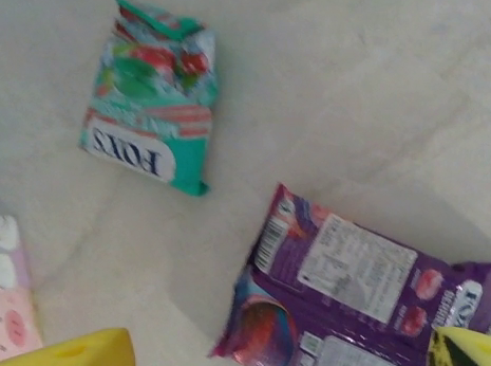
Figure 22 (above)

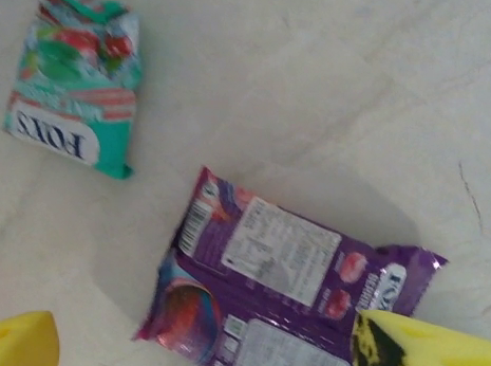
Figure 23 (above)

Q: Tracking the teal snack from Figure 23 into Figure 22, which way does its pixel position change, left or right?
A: right
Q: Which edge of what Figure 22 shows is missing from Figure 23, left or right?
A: left
